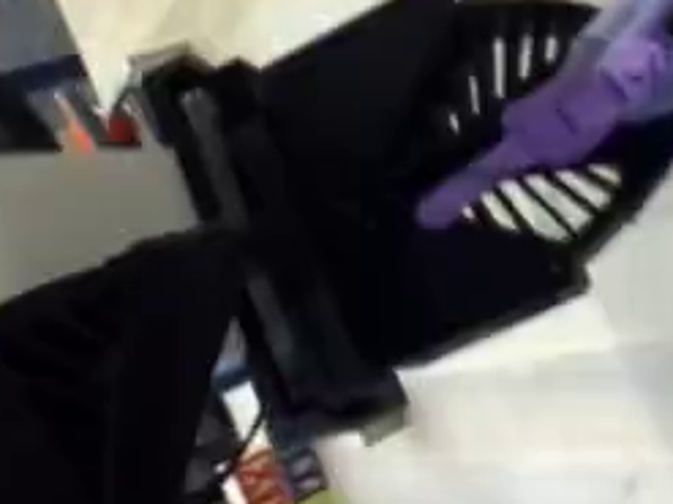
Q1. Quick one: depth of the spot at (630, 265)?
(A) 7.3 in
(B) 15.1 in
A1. (B) 15.1 in

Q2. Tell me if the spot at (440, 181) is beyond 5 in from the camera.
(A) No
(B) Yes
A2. (B) Yes

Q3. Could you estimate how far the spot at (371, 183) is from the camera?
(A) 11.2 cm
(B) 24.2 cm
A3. (B) 24.2 cm

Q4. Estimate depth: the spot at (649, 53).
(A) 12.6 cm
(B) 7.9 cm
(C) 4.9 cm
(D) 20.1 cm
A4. (D) 20.1 cm

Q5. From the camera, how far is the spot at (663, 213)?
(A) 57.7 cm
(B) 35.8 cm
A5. (B) 35.8 cm

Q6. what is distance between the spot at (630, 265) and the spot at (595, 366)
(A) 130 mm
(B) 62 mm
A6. (B) 62 mm

